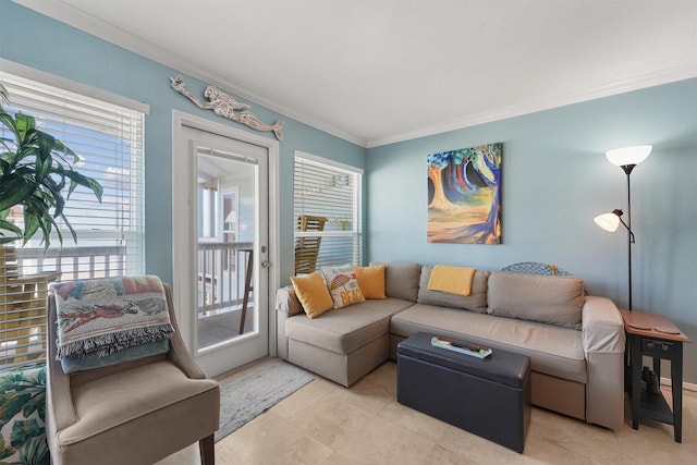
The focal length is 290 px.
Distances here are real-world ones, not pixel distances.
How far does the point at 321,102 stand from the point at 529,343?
2.69 m

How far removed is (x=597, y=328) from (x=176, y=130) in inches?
123

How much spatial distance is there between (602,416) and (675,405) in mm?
380

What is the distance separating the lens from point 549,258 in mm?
2736

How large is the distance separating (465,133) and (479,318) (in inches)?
77.5

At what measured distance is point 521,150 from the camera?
2865 millimetres

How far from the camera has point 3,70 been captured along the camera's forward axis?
4.72 feet

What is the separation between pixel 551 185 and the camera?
2.72 m

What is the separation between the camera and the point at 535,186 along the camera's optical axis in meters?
2.80

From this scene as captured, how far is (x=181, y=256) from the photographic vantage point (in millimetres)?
2146

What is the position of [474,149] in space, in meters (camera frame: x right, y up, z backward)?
(1.35, 0.89, -3.08)

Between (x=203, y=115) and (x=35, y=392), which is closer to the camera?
(x=35, y=392)

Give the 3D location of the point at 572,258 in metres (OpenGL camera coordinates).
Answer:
(2.05, -0.24, -2.62)

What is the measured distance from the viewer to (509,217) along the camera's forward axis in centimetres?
293

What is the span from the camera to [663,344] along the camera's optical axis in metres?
1.72

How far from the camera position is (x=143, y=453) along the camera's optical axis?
118cm

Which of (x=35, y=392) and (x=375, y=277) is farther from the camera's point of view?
(x=375, y=277)

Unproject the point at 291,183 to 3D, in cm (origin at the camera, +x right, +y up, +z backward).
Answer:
(-60, 51, -299)

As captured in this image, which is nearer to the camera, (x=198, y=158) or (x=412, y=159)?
(x=198, y=158)

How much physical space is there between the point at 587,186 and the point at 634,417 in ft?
5.81

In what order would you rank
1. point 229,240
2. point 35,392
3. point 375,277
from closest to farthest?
point 35,392
point 229,240
point 375,277

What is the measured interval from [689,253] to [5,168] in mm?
4210

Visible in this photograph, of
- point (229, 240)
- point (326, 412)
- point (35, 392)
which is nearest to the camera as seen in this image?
point (35, 392)
